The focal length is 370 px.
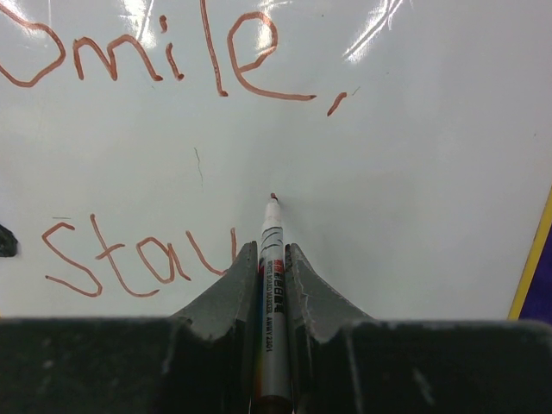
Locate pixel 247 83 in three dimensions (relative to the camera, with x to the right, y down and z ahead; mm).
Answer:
(-15, -65, 195)

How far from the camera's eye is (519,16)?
174 millimetres

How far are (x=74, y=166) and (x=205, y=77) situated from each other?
97mm

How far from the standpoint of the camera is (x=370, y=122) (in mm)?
200

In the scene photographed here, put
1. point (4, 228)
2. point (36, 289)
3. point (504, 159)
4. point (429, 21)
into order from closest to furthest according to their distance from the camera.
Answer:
1. point (429, 21)
2. point (504, 159)
3. point (4, 228)
4. point (36, 289)

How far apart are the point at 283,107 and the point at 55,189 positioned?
0.487ft

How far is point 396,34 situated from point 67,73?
0.562ft

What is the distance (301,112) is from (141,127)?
89 mm

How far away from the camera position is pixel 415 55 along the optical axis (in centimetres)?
18.5

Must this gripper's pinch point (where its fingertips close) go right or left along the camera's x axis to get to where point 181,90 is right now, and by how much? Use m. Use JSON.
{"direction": "left", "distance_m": 0.049}

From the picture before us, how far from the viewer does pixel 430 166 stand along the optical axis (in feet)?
0.684

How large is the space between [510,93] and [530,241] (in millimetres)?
94

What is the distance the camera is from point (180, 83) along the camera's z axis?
7.76 inches

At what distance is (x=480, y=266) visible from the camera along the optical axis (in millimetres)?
235

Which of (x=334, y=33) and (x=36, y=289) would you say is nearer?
(x=334, y=33)

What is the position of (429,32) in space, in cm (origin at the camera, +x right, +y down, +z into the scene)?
(7.4, -8.5, 18.0)

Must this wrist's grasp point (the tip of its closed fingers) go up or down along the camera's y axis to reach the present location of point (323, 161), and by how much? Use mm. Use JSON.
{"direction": "up", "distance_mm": 43}

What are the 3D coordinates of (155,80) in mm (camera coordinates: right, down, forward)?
(-64, -67, 197)

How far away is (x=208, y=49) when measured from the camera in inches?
7.44

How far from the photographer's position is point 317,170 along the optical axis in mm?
214

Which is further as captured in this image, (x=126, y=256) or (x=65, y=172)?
(x=126, y=256)

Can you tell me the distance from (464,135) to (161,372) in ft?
0.676

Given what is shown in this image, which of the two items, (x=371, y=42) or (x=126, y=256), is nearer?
(x=371, y=42)

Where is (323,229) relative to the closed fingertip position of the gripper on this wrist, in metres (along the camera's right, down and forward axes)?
(0.030, -0.003, 0.080)

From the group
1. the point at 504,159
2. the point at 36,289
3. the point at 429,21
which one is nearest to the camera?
the point at 429,21

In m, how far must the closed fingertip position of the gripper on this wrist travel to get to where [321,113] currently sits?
0.088

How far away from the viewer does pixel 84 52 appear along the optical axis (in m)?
0.192
